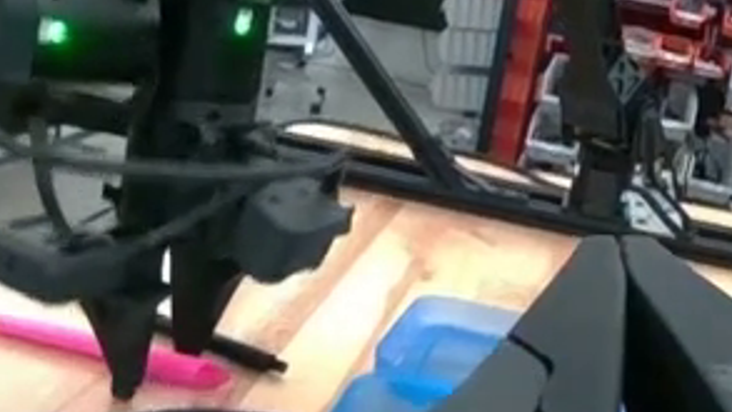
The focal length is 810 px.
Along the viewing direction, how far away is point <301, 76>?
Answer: 388.3 cm
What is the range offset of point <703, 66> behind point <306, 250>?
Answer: 157.8 cm
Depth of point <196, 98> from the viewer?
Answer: 38.7 cm
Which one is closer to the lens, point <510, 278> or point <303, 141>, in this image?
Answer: point <510, 278>
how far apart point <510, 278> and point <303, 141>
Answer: 29.1 cm
